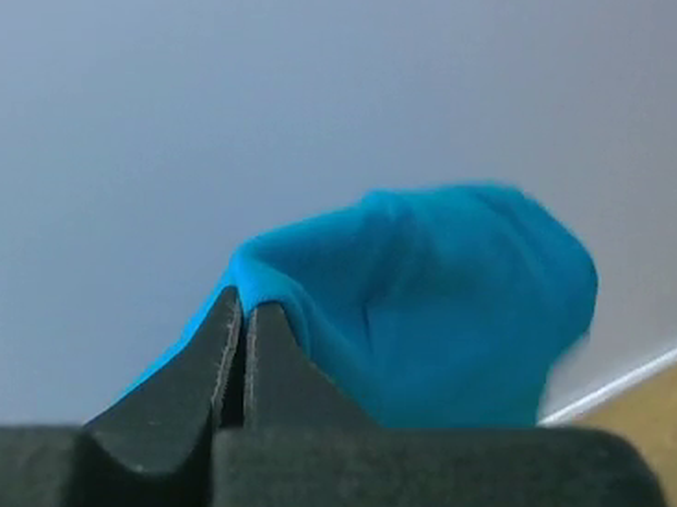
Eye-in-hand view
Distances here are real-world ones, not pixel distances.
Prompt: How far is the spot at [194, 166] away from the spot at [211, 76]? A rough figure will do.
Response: Somewhere around 7cm.

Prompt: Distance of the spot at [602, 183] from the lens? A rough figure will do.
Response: Somewhere near 57cm.

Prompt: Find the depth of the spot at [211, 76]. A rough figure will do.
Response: Roughly 47cm.

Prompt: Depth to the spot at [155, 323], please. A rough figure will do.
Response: The spot at [155, 323] sits about 59cm away.

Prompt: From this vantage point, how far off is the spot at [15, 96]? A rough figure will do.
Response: Roughly 45cm from the viewpoint.

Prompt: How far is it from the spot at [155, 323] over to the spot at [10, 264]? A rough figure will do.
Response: It comes to 12cm.

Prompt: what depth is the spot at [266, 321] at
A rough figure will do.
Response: It's 12cm away.

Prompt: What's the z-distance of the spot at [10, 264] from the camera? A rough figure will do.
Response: Somewhere near 53cm.

